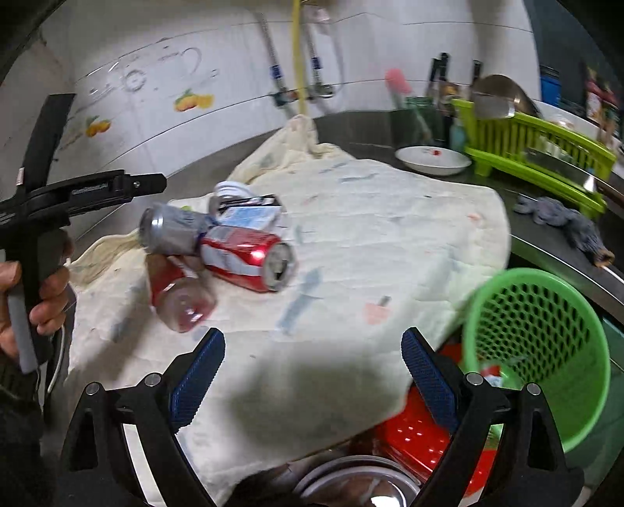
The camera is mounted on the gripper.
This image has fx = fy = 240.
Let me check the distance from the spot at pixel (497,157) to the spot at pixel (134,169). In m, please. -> Just about 0.819 meters.
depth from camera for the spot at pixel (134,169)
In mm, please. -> I'd estimate 412 millimeters.
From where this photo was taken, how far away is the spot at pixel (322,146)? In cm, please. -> Close to 60.1 centimeters.
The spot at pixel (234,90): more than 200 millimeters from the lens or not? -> yes
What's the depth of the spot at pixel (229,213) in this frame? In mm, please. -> About 367 millimeters.
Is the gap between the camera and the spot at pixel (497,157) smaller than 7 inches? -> no
